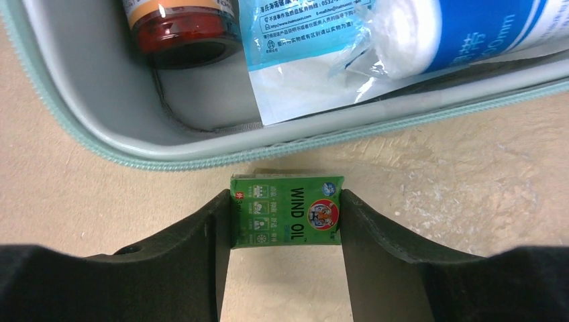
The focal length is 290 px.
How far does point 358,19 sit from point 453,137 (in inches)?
3.90

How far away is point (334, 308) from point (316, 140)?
0.458ft

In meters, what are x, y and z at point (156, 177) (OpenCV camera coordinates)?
(-0.076, 0.007, 0.166)

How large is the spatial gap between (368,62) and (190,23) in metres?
0.072

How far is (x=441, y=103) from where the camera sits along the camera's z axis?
3.47 inches

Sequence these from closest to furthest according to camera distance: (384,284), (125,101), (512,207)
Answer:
(384,284)
(125,101)
(512,207)

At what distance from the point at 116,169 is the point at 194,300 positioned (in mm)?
114

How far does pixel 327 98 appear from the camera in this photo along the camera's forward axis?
135mm

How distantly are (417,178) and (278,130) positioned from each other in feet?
0.397

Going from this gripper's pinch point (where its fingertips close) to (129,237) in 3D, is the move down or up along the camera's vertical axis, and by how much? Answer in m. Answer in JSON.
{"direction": "down", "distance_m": 0.026}

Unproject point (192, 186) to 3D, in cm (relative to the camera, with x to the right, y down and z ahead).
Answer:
(-5.6, 1.2, 16.8)

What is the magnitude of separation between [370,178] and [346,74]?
69mm

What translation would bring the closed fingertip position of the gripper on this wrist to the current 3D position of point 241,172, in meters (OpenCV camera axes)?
(-0.026, -0.011, 0.019)

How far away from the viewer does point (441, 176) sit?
0.176m

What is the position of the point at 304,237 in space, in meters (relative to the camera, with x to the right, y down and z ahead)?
(0.007, 0.034, 0.141)

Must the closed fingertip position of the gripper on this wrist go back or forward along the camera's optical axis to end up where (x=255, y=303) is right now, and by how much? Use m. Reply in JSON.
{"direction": "forward", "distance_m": 0.030}

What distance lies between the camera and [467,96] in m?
0.089

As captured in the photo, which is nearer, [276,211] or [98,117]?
[98,117]

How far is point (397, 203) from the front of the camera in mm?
177

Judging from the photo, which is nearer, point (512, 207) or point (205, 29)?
point (205, 29)

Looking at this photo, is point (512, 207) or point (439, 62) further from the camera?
point (512, 207)

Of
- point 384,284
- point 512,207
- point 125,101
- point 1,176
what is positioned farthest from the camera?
point 512,207

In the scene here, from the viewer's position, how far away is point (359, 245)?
104mm

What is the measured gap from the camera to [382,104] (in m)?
0.089

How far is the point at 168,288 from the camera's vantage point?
6.5 centimetres

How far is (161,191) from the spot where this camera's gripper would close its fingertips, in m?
0.074

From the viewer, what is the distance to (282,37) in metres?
0.128
